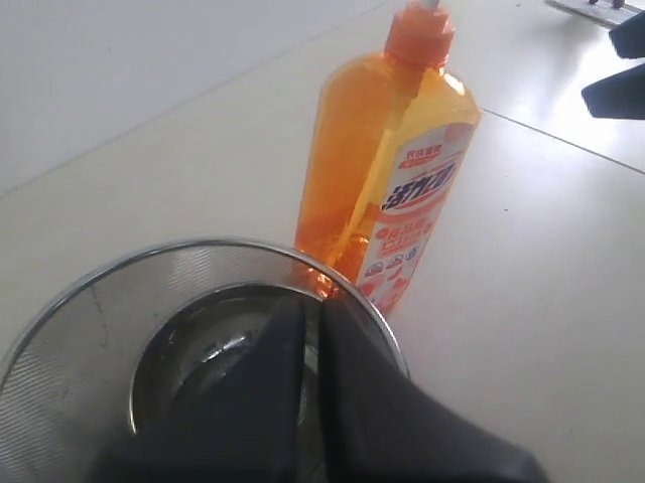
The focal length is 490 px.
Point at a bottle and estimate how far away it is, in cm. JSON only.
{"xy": [397, 121], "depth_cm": 27.4}
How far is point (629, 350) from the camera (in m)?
0.417
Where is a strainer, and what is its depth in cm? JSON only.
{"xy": [124, 327], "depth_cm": 32.8}
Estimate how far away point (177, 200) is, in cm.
47.8
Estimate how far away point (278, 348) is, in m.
0.088
